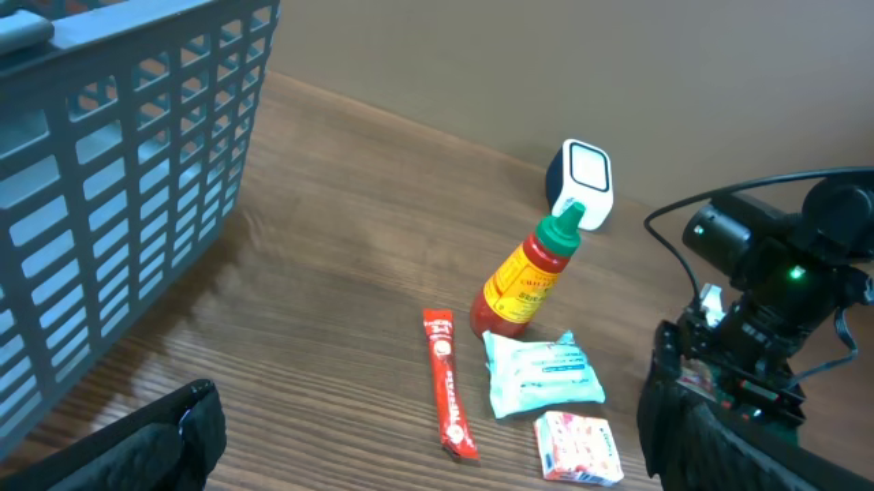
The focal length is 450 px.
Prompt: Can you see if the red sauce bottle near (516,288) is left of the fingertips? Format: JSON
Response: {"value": false}

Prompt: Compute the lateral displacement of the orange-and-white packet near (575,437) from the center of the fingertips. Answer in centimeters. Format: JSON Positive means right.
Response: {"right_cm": 12.8}

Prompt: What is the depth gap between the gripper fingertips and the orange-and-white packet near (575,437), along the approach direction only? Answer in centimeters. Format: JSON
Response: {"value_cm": 21.8}

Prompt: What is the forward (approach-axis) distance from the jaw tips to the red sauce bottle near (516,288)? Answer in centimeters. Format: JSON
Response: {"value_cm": 29.9}

